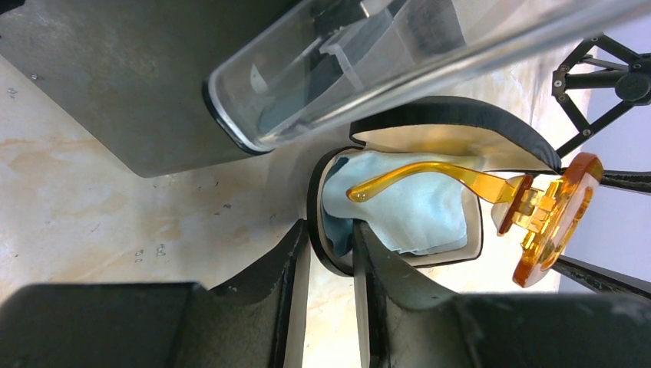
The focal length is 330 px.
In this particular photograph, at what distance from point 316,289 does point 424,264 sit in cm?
6.7

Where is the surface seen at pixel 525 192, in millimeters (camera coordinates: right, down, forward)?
(80, 4, 136)

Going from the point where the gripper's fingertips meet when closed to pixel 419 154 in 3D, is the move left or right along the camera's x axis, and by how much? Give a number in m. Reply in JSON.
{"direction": "right", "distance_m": 0.041}

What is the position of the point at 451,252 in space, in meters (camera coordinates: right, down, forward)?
(0.074, 0.042, 0.203)

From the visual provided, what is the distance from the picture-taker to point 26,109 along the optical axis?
0.294 feet

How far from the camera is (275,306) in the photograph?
0.208 ft

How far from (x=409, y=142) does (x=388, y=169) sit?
26mm

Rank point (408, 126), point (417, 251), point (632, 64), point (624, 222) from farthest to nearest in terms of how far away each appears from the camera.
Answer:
point (624, 222), point (632, 64), point (417, 251), point (408, 126)

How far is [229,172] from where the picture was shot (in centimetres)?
13.1

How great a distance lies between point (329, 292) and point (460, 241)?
0.09 metres

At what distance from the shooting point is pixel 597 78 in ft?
0.97

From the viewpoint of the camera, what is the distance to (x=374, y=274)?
0.09 meters

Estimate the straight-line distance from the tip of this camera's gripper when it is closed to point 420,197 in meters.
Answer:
0.05

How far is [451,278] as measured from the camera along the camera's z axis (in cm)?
27.0

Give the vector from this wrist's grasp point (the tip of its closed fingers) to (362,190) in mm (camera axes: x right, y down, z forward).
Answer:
(15, -16, 3)

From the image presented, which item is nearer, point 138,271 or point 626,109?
point 138,271

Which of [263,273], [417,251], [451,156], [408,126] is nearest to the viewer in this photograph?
[263,273]

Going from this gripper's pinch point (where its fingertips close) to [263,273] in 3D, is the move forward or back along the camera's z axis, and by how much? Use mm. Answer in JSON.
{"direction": "back", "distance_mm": 64}

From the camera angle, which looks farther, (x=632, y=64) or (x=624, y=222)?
(x=624, y=222)

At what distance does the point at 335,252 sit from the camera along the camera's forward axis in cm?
14.9

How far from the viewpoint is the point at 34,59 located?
8.5cm

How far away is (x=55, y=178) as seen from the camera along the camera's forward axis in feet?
0.31

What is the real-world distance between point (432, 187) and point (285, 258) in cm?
10.6

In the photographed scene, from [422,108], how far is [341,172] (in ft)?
0.19

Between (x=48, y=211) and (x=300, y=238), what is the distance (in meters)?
0.08

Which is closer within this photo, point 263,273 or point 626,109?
point 263,273

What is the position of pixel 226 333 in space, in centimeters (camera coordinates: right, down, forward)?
(-1.4, 2.0, 4.5)
